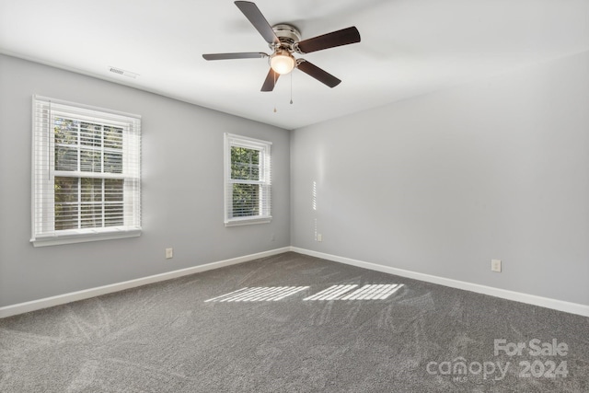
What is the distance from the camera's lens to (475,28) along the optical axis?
2.02 meters

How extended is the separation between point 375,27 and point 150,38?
1810mm

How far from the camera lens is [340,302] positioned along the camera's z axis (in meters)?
2.73

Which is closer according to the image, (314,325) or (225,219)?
(314,325)

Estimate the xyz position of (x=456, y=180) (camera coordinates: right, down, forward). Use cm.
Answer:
(189, -18, 310)

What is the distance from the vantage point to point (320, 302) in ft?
8.96

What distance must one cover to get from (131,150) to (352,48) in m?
2.67

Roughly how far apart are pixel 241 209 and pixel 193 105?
1.70 metres

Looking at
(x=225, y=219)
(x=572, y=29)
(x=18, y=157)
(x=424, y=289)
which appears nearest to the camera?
(x=572, y=29)

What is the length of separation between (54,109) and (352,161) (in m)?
3.61

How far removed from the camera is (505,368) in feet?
5.55

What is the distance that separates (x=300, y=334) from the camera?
83.0 inches

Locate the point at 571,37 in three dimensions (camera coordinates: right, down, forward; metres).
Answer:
(2.26, -1.30, 2.15)

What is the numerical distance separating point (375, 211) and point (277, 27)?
2.70 metres

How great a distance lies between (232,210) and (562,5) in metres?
3.97

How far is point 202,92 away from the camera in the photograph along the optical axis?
328cm

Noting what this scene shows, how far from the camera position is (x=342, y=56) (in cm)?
243

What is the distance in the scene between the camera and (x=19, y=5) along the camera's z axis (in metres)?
1.80

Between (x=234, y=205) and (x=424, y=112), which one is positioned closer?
(x=424, y=112)

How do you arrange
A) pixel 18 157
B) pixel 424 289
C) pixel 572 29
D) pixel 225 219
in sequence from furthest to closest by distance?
pixel 225 219 > pixel 424 289 > pixel 18 157 > pixel 572 29

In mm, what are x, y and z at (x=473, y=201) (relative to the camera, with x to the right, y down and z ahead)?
(2012, 52, 2971)

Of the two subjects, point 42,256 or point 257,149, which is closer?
point 42,256

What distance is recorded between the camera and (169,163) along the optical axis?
344 centimetres
